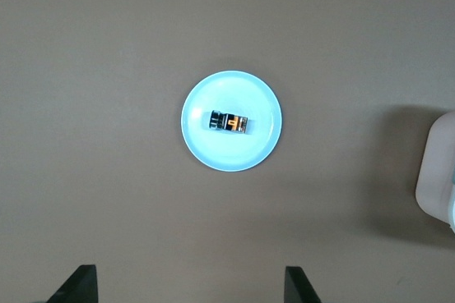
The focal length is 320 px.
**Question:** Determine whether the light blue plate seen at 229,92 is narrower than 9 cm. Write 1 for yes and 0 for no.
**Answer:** 0

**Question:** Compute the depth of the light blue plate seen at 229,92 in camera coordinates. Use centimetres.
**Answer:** About 59.9 cm.

